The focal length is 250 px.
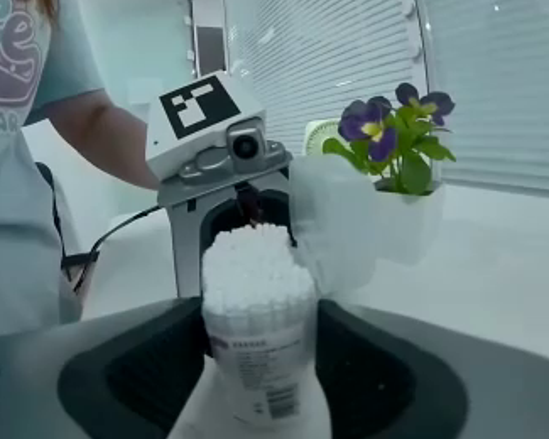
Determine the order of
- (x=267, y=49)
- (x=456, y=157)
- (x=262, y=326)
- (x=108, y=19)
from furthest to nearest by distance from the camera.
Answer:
1. (x=108, y=19)
2. (x=267, y=49)
3. (x=456, y=157)
4. (x=262, y=326)

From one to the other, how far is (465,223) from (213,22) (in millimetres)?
2464

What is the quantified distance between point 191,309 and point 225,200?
0.094 metres

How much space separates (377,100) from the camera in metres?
0.208

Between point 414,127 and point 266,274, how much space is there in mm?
188

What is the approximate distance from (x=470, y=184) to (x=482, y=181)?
25 millimetres

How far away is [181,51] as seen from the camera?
1.856m

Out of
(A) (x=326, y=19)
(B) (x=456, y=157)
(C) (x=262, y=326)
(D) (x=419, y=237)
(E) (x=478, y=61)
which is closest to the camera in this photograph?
(C) (x=262, y=326)

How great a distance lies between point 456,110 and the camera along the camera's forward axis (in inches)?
16.54

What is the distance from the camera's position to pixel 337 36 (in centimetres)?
61.2

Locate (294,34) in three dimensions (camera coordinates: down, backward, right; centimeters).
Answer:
(-65.0, -75.8, 8.0)

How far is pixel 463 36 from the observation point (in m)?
0.350

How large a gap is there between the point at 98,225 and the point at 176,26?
75.86 inches

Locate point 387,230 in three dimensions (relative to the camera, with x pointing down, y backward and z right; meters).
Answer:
(0.012, -0.225, 0.102)

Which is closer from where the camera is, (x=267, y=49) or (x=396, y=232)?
(x=396, y=232)

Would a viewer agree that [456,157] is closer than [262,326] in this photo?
No

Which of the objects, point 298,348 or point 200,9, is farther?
point 200,9

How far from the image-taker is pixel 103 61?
160.0 cm

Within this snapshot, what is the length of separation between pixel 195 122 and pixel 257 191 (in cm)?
6.9

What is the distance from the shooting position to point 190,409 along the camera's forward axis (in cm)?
11.4

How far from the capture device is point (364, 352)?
0.228 feet

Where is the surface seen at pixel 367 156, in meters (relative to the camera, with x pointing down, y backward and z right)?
(-0.055, -0.217, 0.084)

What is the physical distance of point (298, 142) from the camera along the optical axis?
0.909 m
